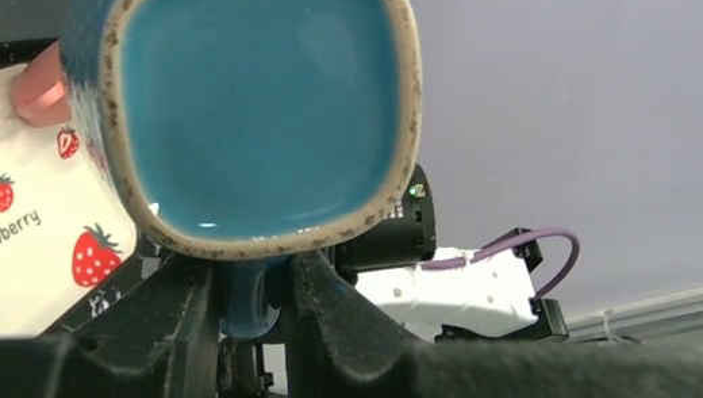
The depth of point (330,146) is 0.097 m.
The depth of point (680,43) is 0.717 m.
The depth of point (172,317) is 0.080 m.
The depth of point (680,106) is 0.750 m.
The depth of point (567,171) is 0.806 m.
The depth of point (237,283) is 0.112 m.
